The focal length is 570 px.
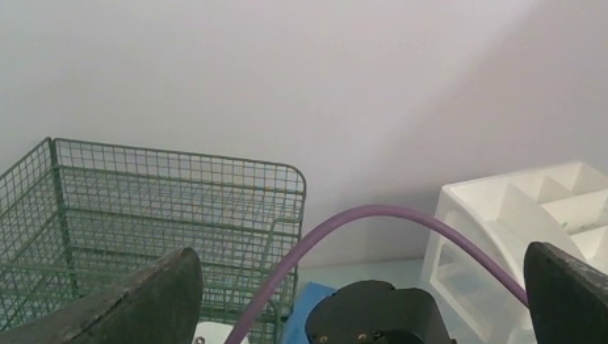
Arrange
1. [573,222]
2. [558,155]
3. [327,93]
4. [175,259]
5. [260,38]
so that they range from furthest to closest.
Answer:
[558,155]
[327,93]
[260,38]
[573,222]
[175,259]

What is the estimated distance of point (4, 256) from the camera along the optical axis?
28.67 inches

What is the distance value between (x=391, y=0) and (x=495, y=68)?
0.627ft

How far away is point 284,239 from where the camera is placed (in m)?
0.810

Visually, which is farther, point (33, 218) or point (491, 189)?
point (33, 218)

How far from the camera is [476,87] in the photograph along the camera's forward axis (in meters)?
0.791

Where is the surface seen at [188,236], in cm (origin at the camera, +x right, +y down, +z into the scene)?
(-15.7, 9.0, 79.6)

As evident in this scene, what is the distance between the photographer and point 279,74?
0.727 metres

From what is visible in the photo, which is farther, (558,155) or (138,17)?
(558,155)

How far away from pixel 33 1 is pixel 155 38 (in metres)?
0.126

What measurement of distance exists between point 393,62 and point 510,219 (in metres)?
0.263

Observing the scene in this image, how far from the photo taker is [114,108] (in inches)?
28.00

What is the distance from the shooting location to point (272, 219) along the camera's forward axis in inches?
31.87

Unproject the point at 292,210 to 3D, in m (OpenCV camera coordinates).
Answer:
(-0.015, 0.056, 0.810)

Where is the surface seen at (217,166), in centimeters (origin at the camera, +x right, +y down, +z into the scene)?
(-11.3, -0.7, 76.7)

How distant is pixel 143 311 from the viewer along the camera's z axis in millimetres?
115

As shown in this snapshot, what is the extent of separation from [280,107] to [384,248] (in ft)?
0.998

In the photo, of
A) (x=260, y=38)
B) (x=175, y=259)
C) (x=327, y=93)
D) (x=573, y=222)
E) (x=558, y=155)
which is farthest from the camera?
(x=558, y=155)

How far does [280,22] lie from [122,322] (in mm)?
626

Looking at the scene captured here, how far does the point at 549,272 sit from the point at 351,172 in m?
0.701

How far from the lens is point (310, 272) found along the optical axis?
0.879m

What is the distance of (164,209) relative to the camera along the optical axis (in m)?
0.773

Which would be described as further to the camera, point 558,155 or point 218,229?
point 558,155
